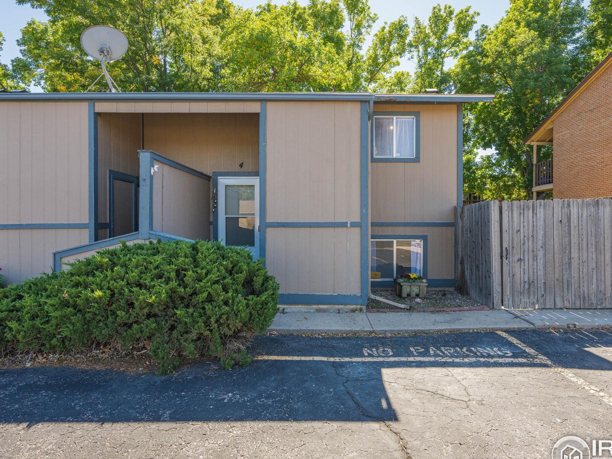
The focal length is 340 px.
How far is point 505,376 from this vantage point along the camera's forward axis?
3668mm

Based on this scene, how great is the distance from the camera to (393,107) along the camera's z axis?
26.3 feet

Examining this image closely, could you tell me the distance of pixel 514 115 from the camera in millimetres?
18660

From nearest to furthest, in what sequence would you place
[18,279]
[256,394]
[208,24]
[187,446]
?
[187,446], [256,394], [18,279], [208,24]

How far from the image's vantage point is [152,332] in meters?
3.77

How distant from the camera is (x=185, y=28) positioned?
14.3 meters

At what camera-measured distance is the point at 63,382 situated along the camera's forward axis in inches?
140

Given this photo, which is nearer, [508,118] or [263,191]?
[263,191]

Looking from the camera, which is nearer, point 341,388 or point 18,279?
point 341,388

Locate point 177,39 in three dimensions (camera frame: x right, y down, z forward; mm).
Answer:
(-5520, -8170, 14339)

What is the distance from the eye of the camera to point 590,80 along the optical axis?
12.5m

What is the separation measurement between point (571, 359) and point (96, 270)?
5.89 metres

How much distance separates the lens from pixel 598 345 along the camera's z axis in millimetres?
4537

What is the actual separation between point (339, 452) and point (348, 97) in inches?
206

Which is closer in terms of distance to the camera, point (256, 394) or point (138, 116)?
point (256, 394)

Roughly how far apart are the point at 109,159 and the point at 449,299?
7370 mm

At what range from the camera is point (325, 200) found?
5970 millimetres

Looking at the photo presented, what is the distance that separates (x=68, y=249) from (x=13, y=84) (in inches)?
788

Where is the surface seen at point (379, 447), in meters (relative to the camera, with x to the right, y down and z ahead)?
(0.55, 1.60, 2.50)

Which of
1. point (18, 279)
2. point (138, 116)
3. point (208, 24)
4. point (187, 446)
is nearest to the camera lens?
point (187, 446)

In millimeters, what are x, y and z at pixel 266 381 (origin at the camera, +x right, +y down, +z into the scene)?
(-415, 1592, 3563)

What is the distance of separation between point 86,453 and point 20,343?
2.23 m

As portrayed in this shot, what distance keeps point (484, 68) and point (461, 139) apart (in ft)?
44.0
